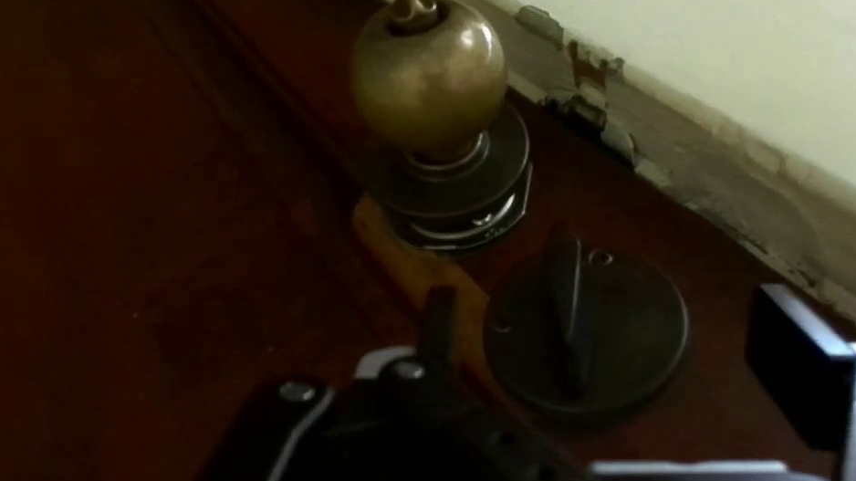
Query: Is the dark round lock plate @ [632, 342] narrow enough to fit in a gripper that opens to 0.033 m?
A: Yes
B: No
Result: B
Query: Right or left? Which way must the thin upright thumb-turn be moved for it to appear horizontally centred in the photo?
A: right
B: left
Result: B
